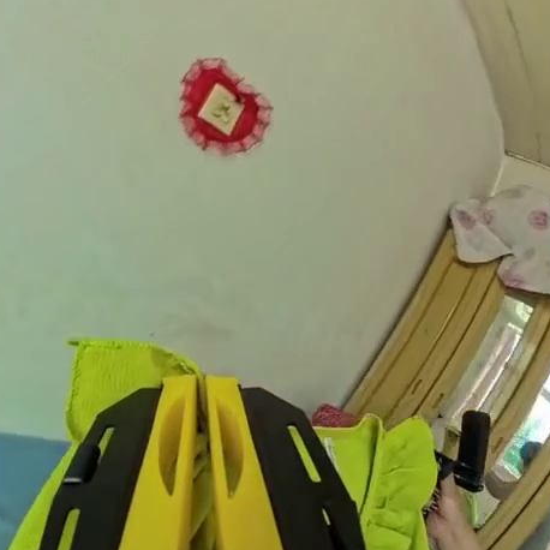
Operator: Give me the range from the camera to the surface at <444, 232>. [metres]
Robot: about 1.765 metres
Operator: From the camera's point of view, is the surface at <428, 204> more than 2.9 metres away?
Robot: no
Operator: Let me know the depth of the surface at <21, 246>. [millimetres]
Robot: about 591 millimetres
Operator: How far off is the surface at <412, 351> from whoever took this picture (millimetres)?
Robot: about 1609 millimetres
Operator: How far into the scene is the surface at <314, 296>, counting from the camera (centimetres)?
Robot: about 122.7 centimetres
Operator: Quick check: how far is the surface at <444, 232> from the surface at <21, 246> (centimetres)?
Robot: about 185.4 centimetres
